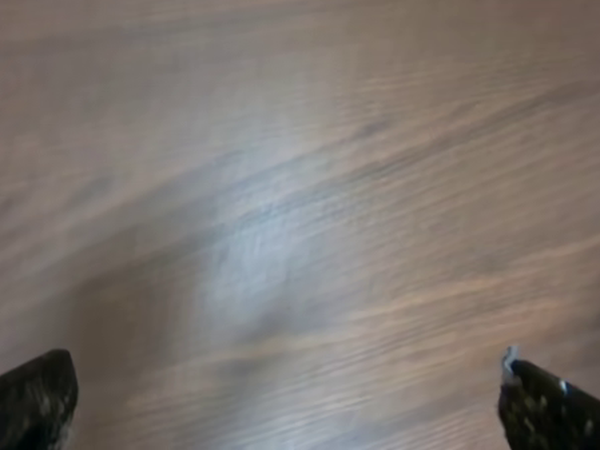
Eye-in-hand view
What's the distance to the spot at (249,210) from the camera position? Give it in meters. 0.276 m.
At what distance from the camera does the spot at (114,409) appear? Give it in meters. 0.249 m.
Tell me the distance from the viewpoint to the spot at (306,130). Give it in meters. 0.289 m.
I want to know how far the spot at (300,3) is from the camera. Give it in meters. 0.296 m.
